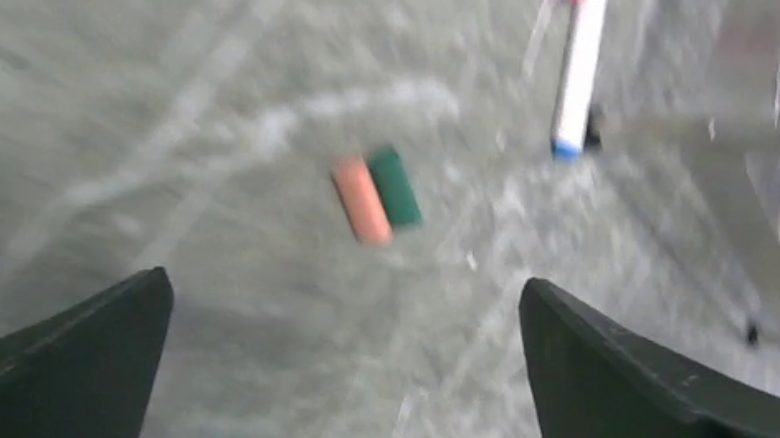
Measured only along the gripper's pointing direction, how far away from the fingertips is the white pen located at (587, 33)?
A. 186 millimeters B. 91 millimeters C. 377 millimeters
Answer:
A
Work out how far left or right the white pen located at (587, 33) is from the claw.
A. left 109 millimeters B. right 109 millimeters
Answer:
B
